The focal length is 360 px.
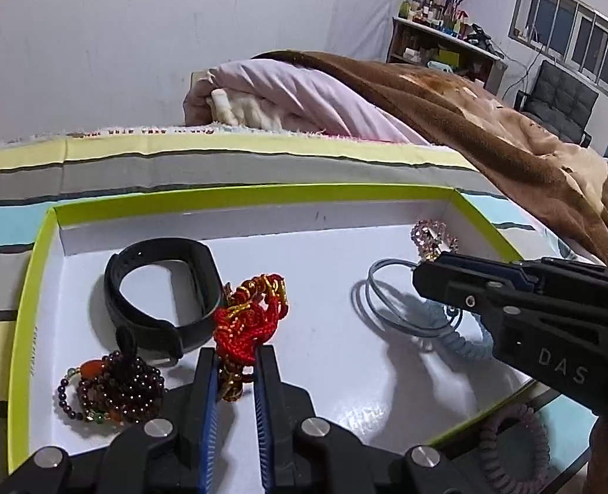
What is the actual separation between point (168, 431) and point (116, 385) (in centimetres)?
5.3

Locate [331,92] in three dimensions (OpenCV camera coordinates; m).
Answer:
(0.050, -0.241, 0.528)

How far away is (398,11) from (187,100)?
199.2 cm

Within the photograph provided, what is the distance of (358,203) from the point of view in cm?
23.5

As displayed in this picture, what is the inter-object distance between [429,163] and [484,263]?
0.225 m

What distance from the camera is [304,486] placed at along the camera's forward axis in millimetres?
61

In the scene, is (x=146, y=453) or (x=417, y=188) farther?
(x=417, y=188)

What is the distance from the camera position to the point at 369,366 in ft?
0.529

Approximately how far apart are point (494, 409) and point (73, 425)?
0.542 feet

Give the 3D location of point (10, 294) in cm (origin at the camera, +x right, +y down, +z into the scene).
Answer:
(-14.6, 2.3, 13.6)

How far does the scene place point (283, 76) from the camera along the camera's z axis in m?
0.544

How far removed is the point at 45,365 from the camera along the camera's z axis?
10.8 centimetres

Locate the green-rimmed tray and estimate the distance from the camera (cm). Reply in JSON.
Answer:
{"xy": [29, 307], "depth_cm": 10.7}

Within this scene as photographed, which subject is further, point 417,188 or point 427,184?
point 427,184

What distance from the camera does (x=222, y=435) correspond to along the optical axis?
11.9 centimetres

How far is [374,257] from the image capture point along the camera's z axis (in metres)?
0.224

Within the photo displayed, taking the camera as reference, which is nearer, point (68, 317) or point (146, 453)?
point (146, 453)

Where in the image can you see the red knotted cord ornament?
[252, 323]

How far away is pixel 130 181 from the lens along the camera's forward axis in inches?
9.08
